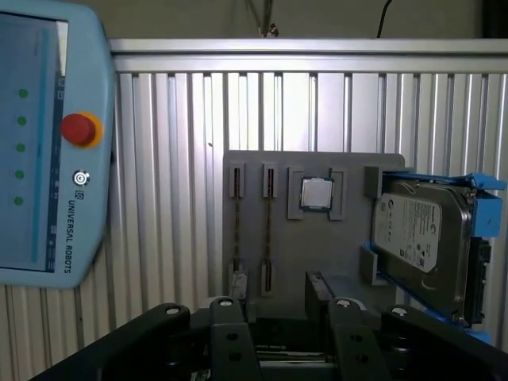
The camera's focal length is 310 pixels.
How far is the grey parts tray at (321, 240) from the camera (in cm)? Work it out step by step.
Actual size ≈ 16.9 cm
Edges: (223, 233), (369, 236)
Size in the image = √((369 - 223)² + (236 - 233)²) = 146 px
Depth = focal length × actual size / size in the image = 310 × 16.9 / 146 = 35.9 cm
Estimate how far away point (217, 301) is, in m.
0.117
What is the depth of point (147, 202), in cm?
36.1
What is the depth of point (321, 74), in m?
0.352
